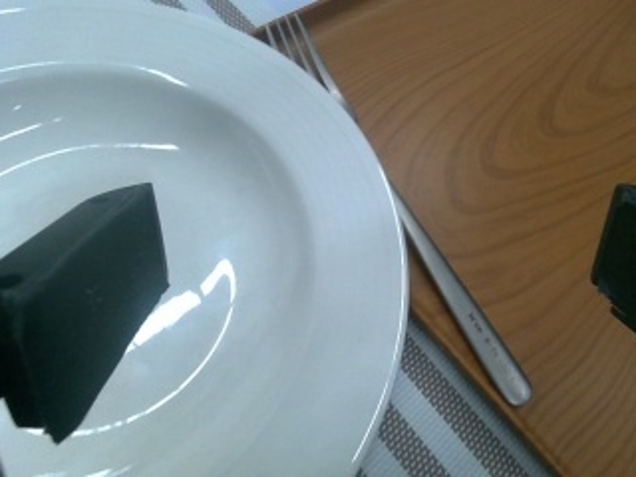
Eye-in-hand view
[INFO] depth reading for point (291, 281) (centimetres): 15
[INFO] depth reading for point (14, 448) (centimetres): 14
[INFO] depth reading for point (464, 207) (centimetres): 19
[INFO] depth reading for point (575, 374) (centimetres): 16
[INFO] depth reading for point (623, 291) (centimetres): 8
